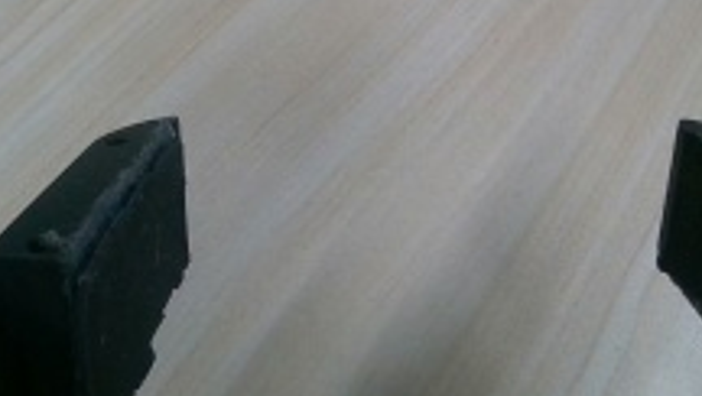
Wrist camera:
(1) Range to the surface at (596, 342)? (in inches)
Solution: Approx. 5.6 inches
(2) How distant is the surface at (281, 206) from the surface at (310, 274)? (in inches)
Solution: Approx. 0.6 inches
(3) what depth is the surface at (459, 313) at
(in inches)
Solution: Approx. 5.6 inches
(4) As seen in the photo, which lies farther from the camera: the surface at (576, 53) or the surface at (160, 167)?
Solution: The surface at (576, 53)
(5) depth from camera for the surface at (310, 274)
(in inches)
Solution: Approx. 5.7 inches
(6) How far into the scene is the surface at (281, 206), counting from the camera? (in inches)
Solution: Approx. 5.9 inches
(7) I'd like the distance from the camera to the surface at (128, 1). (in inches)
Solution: Approx. 6.5 inches
